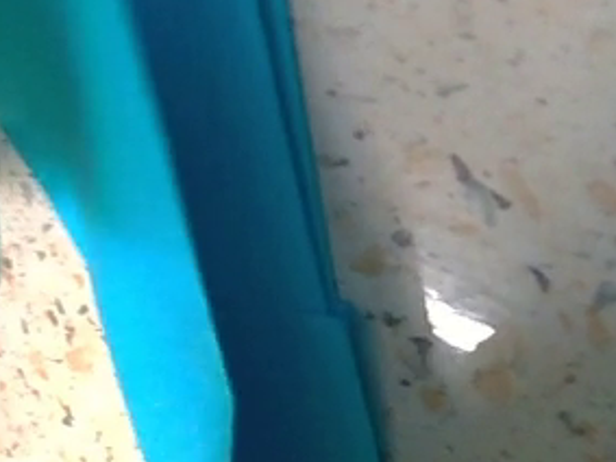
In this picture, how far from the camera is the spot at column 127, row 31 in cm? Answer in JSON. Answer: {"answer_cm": 8.9}
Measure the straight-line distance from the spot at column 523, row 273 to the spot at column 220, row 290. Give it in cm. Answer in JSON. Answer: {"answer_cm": 3.3}
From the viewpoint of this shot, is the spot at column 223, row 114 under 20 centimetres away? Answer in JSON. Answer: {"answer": true}
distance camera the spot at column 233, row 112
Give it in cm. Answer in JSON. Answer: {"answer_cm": 8.7}
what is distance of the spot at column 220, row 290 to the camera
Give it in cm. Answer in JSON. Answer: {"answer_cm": 9.2}
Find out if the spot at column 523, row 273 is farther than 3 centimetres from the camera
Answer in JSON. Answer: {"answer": true}
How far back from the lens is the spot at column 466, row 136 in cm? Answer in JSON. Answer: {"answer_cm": 7.6}
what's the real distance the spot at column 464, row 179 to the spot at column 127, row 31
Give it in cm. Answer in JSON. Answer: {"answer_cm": 3.9}
